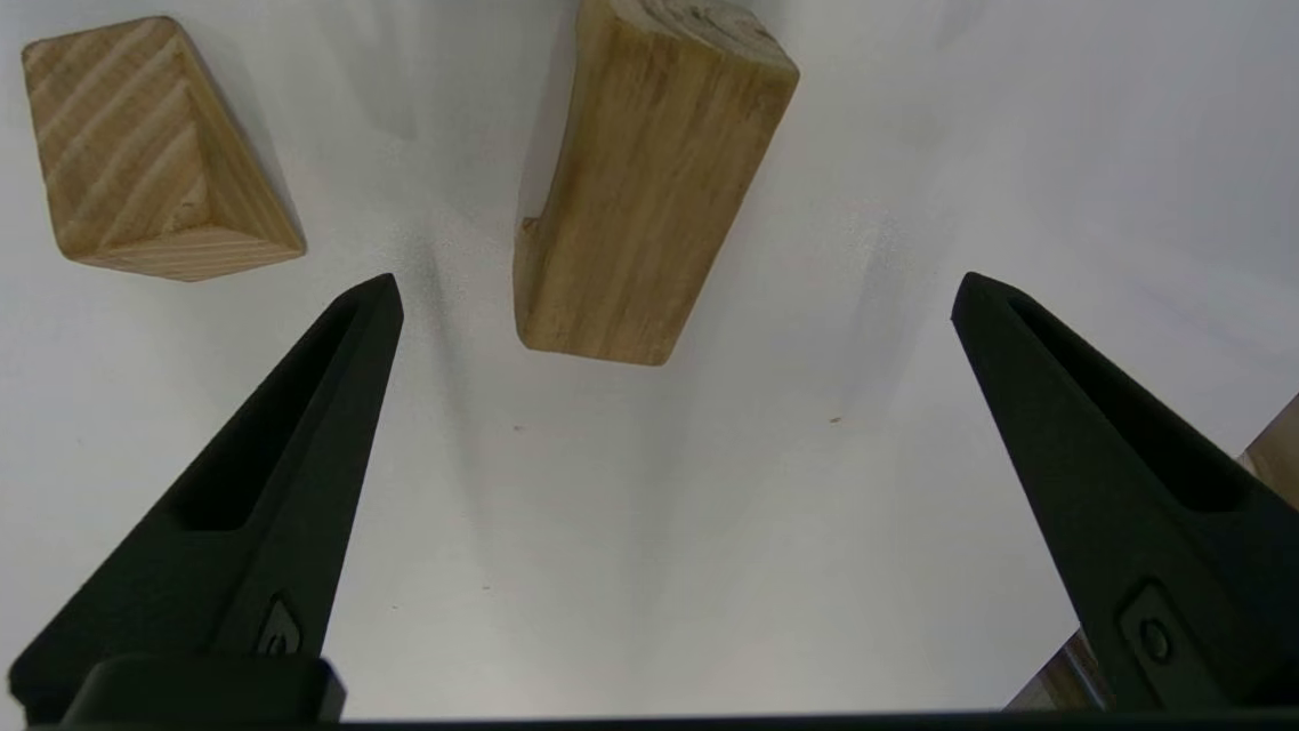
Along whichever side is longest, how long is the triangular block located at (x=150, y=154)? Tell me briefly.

Roughly 0.047 metres at its longest.

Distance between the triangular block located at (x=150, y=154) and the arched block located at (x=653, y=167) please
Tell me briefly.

Estimated: 0.080 metres.

